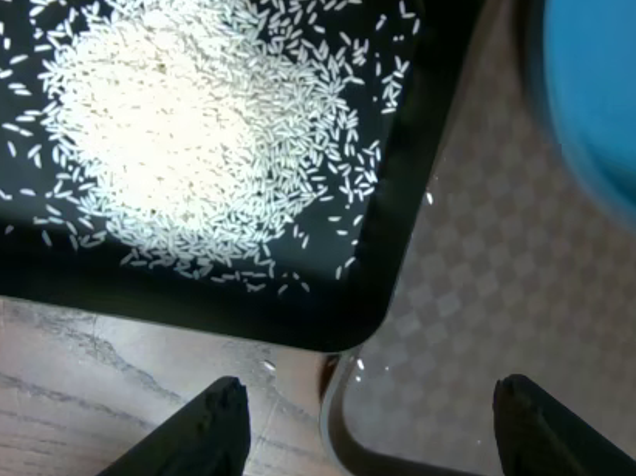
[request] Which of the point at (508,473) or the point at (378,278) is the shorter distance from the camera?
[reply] the point at (508,473)
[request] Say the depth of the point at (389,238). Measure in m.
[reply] 0.247 meters
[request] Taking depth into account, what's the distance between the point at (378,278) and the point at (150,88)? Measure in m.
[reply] 0.135 meters
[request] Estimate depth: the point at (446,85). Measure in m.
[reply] 0.236 meters
